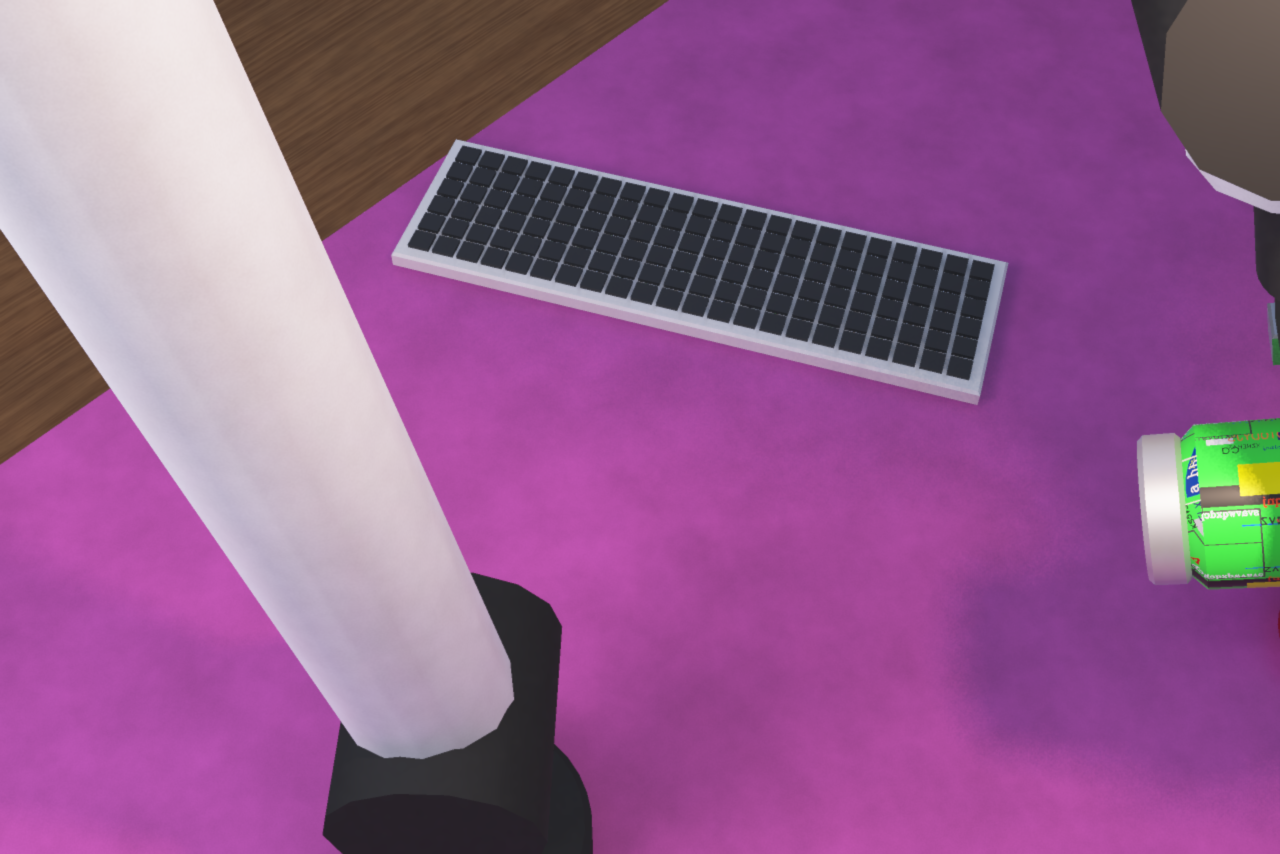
Operator: Which object has the greater depth, the keyboard at (710,269) or the jar at (1212,504)?
Robot: keyboard
Operator: The length of the keyboard at (710,269) is what, in centimetres? Number only.
Robot: 43.2
Operator: Any idea how far the keyboard at (710,269) is from the jar at (1212,504), in centimetres? Number only.
Robot: 59.3
